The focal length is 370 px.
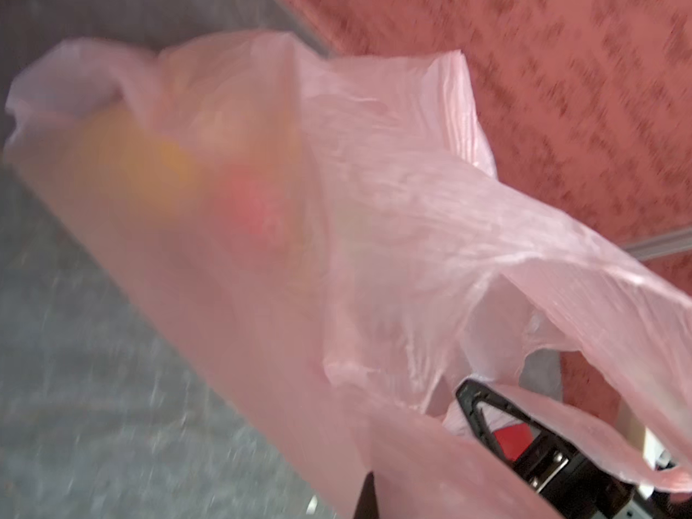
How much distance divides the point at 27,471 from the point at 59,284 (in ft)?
0.33

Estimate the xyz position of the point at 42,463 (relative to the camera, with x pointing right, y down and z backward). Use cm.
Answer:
(-16.9, 10.8, -22.4)

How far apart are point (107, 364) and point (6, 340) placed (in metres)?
0.05

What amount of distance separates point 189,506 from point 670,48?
660mm

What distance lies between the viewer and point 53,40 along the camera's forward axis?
287mm

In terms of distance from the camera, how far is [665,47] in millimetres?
419

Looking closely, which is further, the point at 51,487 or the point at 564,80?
the point at 564,80

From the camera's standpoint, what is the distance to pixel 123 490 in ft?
0.79

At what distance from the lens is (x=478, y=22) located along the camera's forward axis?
445 mm

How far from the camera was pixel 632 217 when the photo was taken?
692 millimetres

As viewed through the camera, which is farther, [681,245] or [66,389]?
[681,245]

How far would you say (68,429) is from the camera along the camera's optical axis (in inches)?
9.23

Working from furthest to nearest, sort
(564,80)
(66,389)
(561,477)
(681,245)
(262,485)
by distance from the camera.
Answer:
(681,245)
(564,80)
(262,485)
(66,389)
(561,477)

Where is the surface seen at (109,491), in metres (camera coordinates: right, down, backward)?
(-0.143, 0.134, -0.238)

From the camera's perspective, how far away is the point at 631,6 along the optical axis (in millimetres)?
393

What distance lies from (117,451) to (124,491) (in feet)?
0.08

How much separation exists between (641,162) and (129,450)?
0.76 metres

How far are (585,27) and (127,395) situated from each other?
569mm

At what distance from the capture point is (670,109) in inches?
19.09

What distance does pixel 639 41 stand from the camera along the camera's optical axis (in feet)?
1.38

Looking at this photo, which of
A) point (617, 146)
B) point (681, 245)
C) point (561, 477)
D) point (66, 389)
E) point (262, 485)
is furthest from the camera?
point (681, 245)

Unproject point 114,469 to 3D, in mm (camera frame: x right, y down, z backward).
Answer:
(-143, 123, -242)

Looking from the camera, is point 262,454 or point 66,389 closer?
point 66,389
